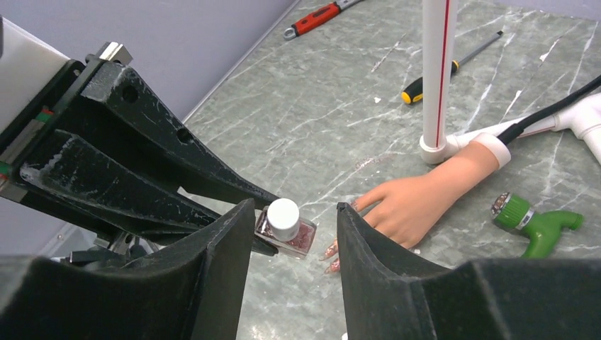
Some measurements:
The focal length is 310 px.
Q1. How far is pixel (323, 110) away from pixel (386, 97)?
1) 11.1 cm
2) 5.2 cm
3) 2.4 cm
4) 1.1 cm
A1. 1) 11.1 cm

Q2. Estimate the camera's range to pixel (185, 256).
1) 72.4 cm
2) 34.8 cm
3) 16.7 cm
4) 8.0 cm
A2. 4) 8.0 cm

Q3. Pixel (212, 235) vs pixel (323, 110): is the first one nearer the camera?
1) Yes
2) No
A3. 1) Yes

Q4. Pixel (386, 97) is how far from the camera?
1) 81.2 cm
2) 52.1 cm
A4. 2) 52.1 cm

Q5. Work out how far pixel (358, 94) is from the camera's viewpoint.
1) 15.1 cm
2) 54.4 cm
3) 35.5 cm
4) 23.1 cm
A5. 2) 54.4 cm

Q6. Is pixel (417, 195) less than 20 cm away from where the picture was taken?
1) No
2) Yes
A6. 1) No

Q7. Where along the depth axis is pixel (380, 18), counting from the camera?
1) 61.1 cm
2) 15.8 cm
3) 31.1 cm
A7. 1) 61.1 cm

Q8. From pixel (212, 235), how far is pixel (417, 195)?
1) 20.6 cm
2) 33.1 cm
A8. 2) 33.1 cm

